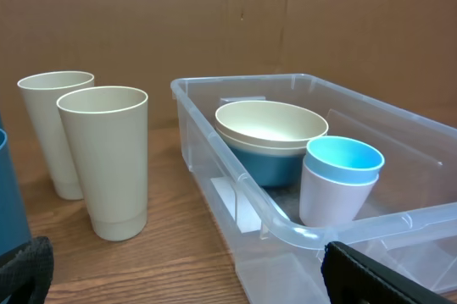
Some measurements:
Prompt: how far sideways is the blue bowl located at (342, 168) from the tool tip
[a] 154 mm left [b] 154 mm right
Response: b

Prompt: How far away from the viewer does the blue bowl located at (342, 168) sit?
[a] 150 mm [b] 506 mm [c] 81 mm [d] 275 mm
Response: d

